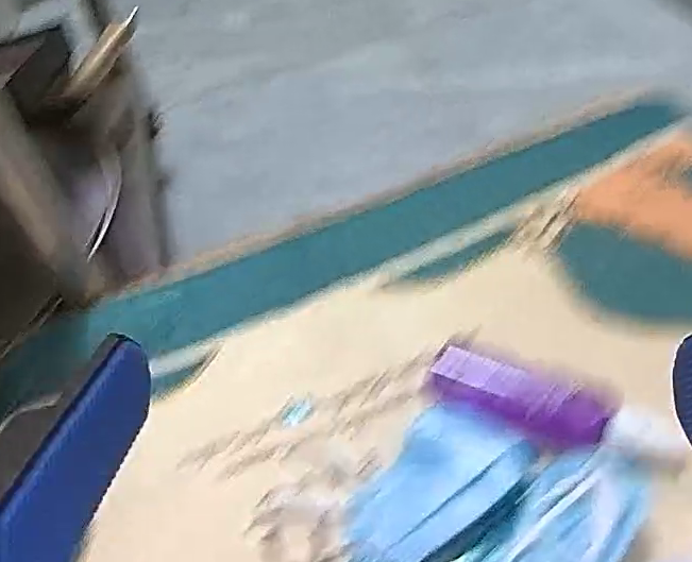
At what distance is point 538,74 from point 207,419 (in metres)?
0.715

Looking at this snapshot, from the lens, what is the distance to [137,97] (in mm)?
842

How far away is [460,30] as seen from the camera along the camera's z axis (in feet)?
3.184

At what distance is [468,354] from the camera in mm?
314

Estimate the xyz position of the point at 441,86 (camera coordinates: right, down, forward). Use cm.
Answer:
(13.3, -27.1, 88.2)

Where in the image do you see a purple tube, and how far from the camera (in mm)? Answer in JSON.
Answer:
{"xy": [515, 395], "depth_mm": 294}

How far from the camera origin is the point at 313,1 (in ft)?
3.693

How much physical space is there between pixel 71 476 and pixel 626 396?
0.286 meters

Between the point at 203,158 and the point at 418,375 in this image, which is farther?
the point at 203,158

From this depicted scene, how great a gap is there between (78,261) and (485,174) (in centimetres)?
27.1

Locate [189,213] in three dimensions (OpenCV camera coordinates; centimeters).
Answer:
(-19.9, -8.2, 81.4)

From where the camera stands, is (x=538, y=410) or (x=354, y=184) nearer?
(x=538, y=410)

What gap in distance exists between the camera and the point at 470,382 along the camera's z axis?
30.3cm

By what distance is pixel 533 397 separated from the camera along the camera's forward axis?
0.290 m

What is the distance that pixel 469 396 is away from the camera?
30.2 centimetres

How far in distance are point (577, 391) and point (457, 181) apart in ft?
0.597

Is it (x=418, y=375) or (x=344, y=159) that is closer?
(x=418, y=375)

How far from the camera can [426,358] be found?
13.73 inches
